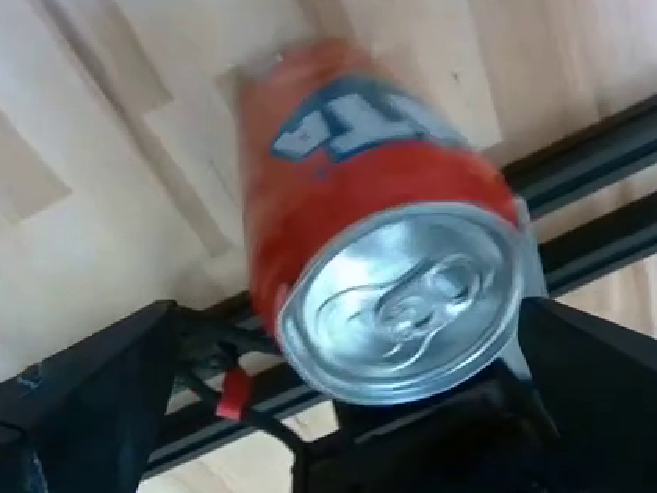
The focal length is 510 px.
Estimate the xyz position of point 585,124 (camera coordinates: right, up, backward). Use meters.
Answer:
(0.118, 0.056, -0.236)

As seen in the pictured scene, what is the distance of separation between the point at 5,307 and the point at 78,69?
4.76 inches

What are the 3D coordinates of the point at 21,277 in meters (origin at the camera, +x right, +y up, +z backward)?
(-0.139, -0.014, -0.224)

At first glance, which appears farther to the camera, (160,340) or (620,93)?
(620,93)

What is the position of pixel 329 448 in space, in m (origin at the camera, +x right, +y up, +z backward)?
(0.000, -0.063, -0.160)

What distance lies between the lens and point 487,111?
8.75 inches

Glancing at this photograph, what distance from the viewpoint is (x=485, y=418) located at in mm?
141

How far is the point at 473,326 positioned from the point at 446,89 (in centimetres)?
12.7

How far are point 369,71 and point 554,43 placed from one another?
108mm

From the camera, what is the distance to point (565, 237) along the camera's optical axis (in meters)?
0.264

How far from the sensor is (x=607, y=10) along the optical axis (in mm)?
207

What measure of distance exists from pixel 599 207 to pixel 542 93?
7.3 cm

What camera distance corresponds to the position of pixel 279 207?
0.110 meters

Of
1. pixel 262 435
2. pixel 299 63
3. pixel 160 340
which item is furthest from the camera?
pixel 262 435

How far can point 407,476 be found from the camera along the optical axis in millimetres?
137

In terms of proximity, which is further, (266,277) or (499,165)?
(499,165)

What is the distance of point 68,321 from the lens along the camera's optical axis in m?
0.242

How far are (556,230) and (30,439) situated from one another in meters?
0.255

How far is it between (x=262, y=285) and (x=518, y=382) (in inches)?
3.64

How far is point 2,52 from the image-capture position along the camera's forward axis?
173 millimetres

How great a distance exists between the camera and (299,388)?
273 mm

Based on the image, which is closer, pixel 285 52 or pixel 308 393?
pixel 285 52

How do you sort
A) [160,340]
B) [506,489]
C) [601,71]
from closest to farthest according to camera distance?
[160,340] → [506,489] → [601,71]
